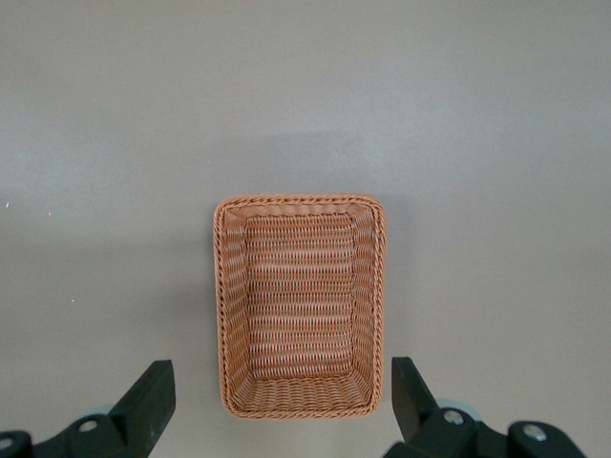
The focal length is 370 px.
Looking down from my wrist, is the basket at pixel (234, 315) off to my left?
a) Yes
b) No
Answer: a
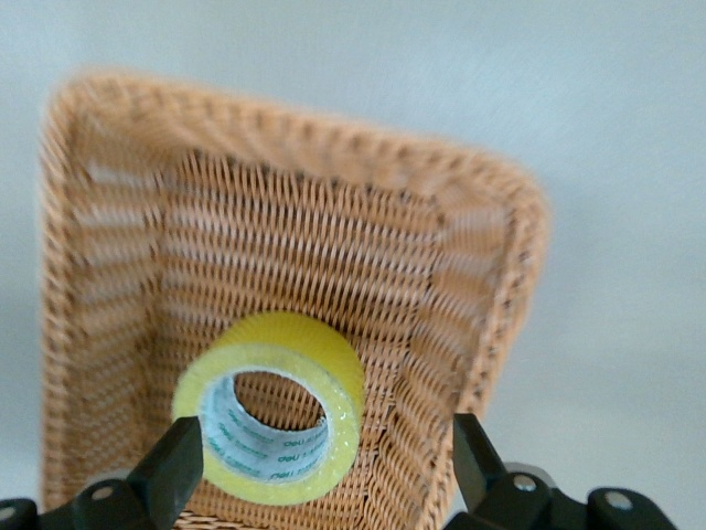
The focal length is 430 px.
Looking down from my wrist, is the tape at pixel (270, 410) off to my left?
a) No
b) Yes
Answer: b
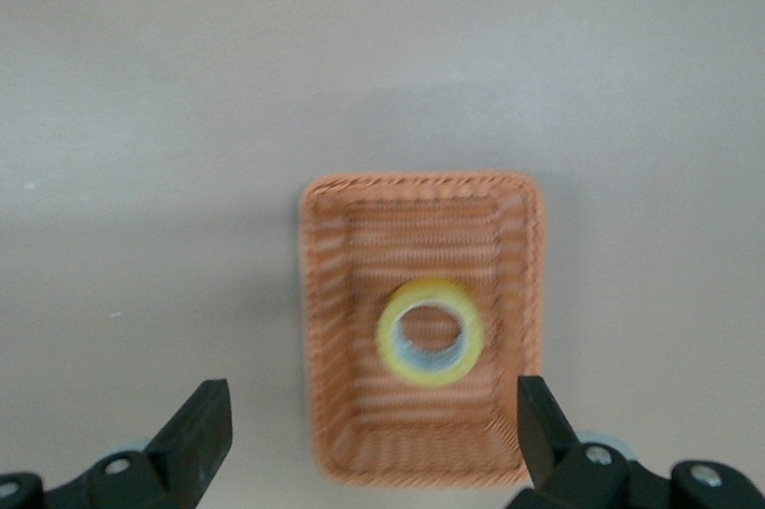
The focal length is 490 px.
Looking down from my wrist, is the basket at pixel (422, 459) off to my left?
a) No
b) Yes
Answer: a
